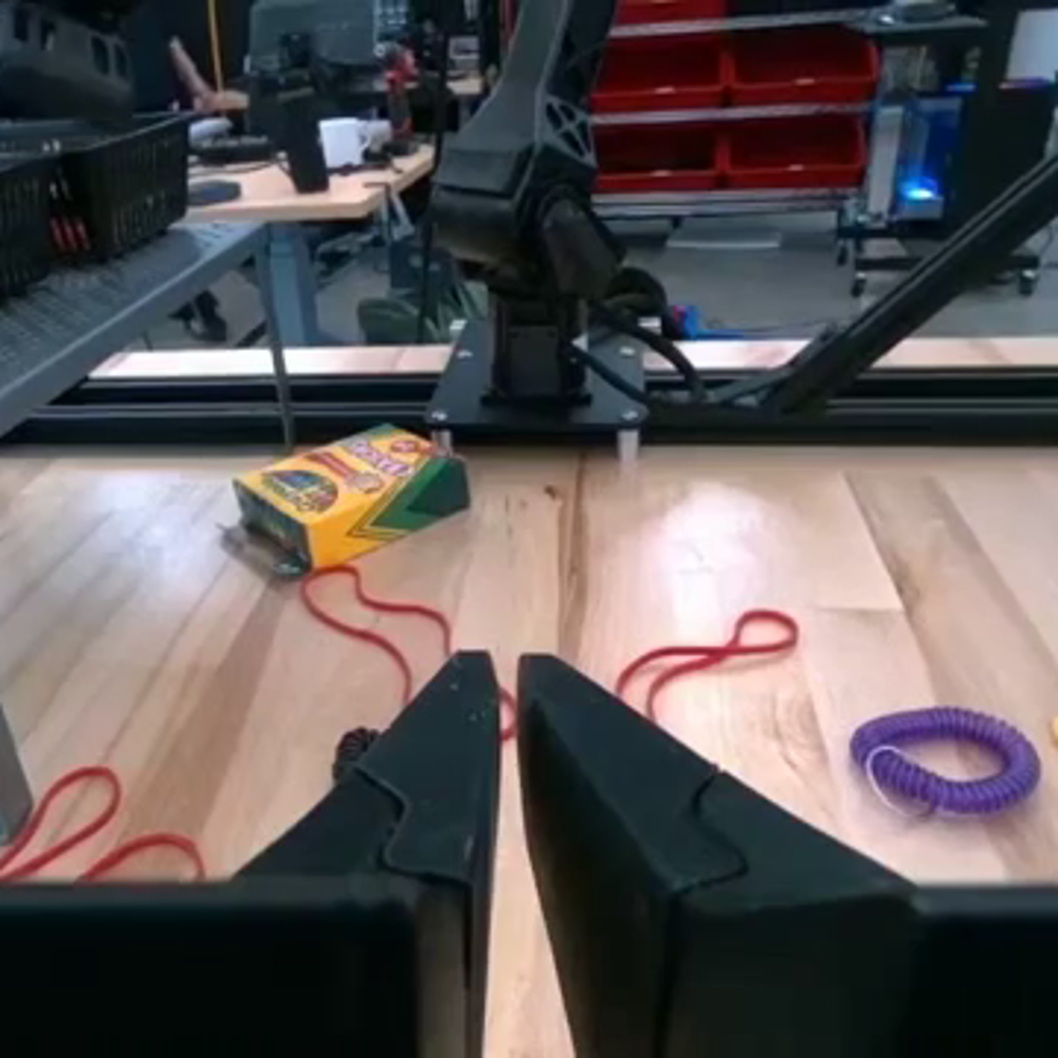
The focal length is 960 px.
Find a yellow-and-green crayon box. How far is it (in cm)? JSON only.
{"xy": [365, 489], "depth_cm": 46.5}
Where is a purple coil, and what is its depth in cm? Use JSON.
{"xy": [927, 724], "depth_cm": 32.1}
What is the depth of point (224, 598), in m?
0.441
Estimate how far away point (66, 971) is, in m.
0.035
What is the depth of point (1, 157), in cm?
41.6
